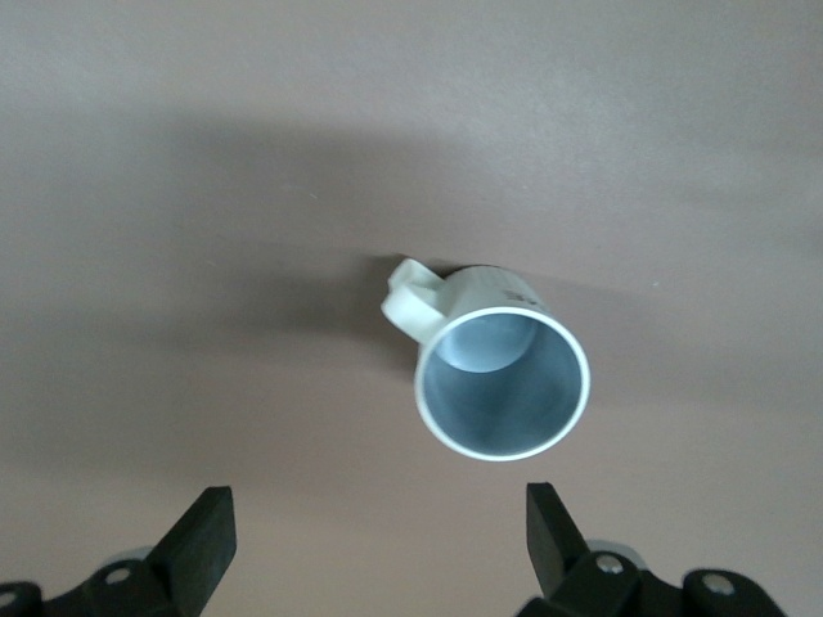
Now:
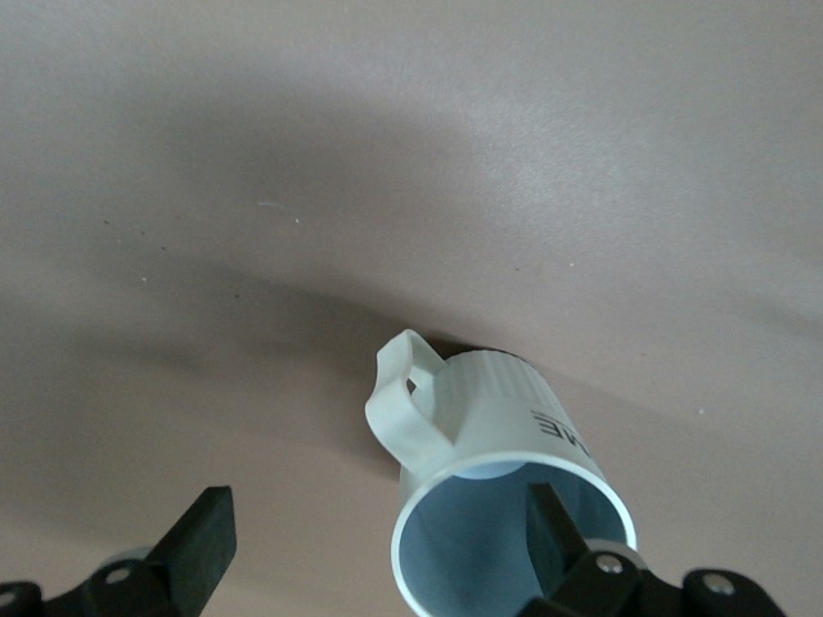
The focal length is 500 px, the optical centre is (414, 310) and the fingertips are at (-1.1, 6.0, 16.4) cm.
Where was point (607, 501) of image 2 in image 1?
[560, 338]
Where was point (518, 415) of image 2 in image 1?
[492, 294]
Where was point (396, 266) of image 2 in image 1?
[397, 218]
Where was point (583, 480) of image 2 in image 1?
[537, 321]
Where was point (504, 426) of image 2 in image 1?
[481, 300]
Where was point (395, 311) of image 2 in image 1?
[402, 252]
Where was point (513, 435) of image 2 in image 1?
[486, 302]
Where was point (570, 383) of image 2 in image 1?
[544, 280]
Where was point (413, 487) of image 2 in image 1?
[423, 348]
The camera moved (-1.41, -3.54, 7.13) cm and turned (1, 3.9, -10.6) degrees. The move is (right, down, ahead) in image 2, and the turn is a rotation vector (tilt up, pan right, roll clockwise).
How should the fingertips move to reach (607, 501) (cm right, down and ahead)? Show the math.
Same point in image 1: (560, 338)
Lens distortion: small
With the camera's turn undone = (560, 338) rotated by (-1, -3.9, 10.6) degrees = (516, 369)
Parallax in y = 369 - 501 = -132 px
Pixels from centre = 369 - 310 = 59 px
Depth = (focal length * move down - pixels from centre * move ahead) / parallax = (500 * (-3.54) - 59 * 7.13) / (-132) = (-1770 - 420.67) / (-132) = -2190.67 / (-132) = 16.6 cm
Right of the camera = (x - centre x) * depth / focal length = (607 - 414) * 16.6 / 500 = 6.4 cm
Down from the camera = (y - centre y) * depth / focal length = (501 - 310) * 16.6 / 500 = 6.3 cm
Offset = (right, down, depth) - fingertips = (6.4, 6.3, 16.6) - (-1.1, 6.0, 16.4) = (7.5, 0.3, 0.2) cm
Would the fingertips close on that exact spot? no
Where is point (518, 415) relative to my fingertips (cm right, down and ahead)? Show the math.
Same point in image 1: (492, 294)
Lens distortion: small
With the camera's turn undone = (492, 294) rotated by (-1, -3.9, 10.6) degrees = (458, 314)
Parallax in y = 314 - 415 = -101 px
Pixels from centre = 314 - 310 = 4 px
Depth = (focal length * move down - pixels from centre * move ahead) / parallax = (500 * (-3.54) - 4 * 7.13) / (-101) = (-1770 - 28.52) / (-101) = -1798.52 / (-101) = 17.8 cm
Right of the camera = (x - centre x) * depth / focal length = (518 - 414) * 17.8 / 500 = 3.7 cm
Down from the camera = (y - centre y) * depth / focal length = (415 - 310) * 17.8 / 500 = 3.7 cm
Offset = (right, down, depth) - fingertips = (3.7, 3.7, 17.8) - (-1.1, 6.0, 16.4) = (4.8, -2.3, 1.4) cm
Would the fingertips close on that exact spot? no
